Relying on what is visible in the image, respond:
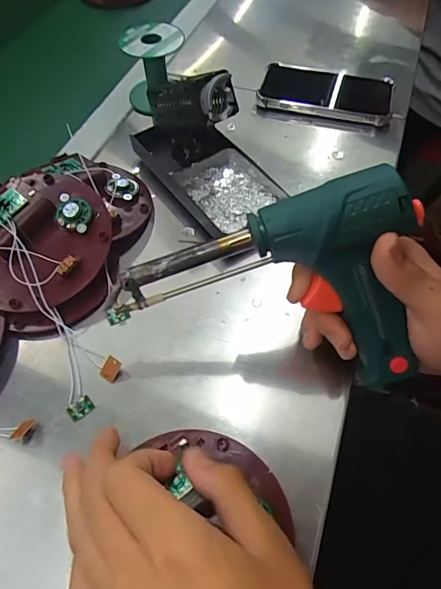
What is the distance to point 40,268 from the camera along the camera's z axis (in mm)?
322

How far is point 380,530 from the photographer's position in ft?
1.119

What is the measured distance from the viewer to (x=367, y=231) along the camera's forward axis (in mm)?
230

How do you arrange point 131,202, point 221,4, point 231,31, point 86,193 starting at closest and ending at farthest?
point 86,193
point 131,202
point 221,4
point 231,31

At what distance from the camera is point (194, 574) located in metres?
0.175

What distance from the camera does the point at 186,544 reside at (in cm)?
18.1

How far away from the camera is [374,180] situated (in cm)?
22.7

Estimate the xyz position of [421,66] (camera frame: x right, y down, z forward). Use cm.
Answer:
(35.3, -40.0, 74.1)

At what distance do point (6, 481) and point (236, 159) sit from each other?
0.326 meters

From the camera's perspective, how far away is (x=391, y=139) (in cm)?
46.9

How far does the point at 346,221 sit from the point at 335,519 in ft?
0.867

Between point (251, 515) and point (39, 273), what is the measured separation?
0.742 ft

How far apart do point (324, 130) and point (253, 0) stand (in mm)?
474

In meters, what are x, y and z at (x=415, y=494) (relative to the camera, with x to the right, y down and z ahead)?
(0.161, 0.165, 0.349)

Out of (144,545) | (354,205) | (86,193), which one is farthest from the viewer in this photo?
(86,193)

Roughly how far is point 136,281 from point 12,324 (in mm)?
136

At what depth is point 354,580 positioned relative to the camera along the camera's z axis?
0.327 meters

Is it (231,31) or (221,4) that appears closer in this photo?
(221,4)

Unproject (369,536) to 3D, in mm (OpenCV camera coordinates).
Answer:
(120, 195, 341)

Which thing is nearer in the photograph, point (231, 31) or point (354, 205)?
point (354, 205)

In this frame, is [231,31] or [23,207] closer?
[23,207]

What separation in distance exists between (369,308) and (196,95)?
201 mm

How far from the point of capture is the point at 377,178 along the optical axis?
22.8 cm
